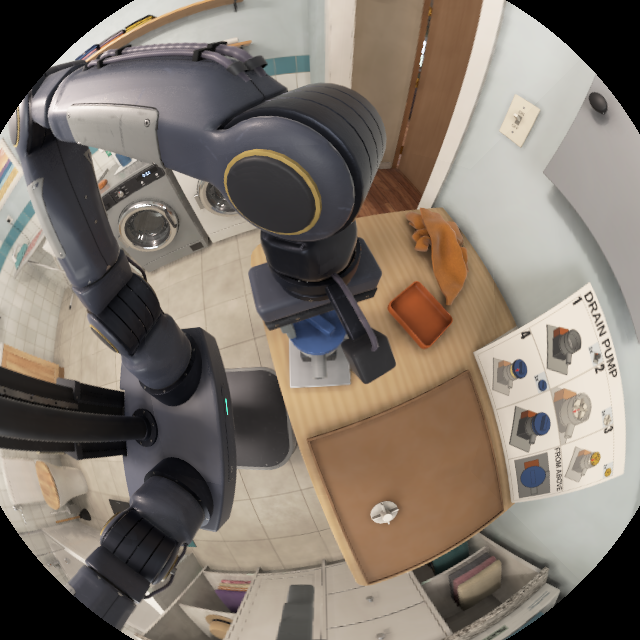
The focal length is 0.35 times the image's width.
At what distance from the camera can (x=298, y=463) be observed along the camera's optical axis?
1.021 m

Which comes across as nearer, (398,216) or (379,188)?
(398,216)

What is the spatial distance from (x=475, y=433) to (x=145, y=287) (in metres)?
0.656

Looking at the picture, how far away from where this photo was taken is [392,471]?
323 millimetres

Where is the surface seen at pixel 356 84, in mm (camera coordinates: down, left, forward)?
(-1830, -284, 1017)

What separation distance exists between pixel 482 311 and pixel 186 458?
739mm

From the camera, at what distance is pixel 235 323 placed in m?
1.311

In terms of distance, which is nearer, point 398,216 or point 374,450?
point 374,450

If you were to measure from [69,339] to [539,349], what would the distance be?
3.210 m

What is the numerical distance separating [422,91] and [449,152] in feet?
5.394

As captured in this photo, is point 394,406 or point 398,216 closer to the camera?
point 394,406

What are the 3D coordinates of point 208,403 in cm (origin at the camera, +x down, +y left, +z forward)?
(16.4, 21.9, 38.0)

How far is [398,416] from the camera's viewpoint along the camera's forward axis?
1.183ft

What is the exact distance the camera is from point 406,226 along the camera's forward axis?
53.2 cm

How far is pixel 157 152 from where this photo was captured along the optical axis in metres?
0.062

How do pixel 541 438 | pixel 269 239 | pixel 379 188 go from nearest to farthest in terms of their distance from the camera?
1. pixel 269 239
2. pixel 541 438
3. pixel 379 188

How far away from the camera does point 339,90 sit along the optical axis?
60 mm

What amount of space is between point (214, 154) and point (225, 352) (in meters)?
1.320

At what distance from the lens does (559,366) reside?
0.235 m

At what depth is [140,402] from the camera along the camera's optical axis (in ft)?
1.219

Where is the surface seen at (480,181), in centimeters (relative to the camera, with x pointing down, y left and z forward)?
(-35.6, -41.3, 39.0)

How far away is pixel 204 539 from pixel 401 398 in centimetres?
159.1

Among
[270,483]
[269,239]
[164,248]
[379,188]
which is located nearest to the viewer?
[269,239]
